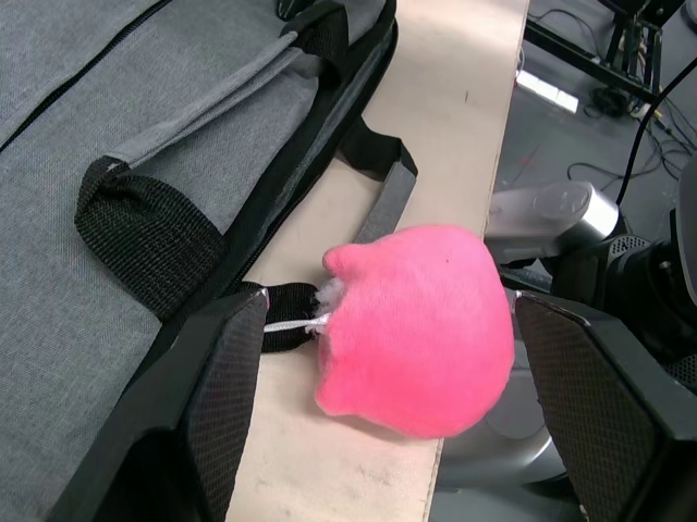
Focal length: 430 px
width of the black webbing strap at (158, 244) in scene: 3.7 cm
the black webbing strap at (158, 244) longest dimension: 5.7 cm
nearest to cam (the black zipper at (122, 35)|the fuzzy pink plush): the fuzzy pink plush
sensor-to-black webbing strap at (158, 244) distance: 15.6 cm
